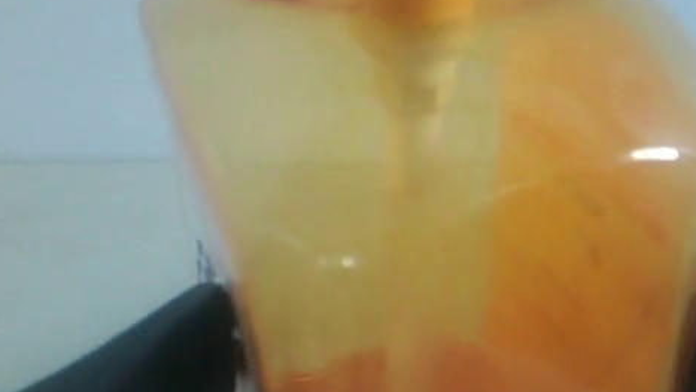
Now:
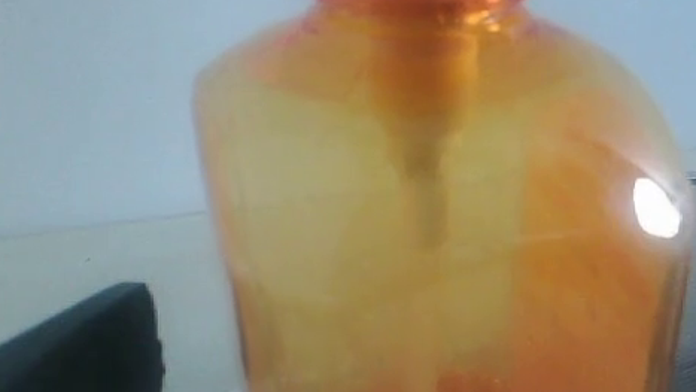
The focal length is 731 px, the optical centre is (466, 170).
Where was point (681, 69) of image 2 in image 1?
out of view
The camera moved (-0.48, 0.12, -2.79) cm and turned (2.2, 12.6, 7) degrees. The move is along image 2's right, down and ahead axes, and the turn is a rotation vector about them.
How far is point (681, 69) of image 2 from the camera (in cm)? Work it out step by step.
In image 1: out of view, so can't triangulate
Depth ≈ 54.8 cm
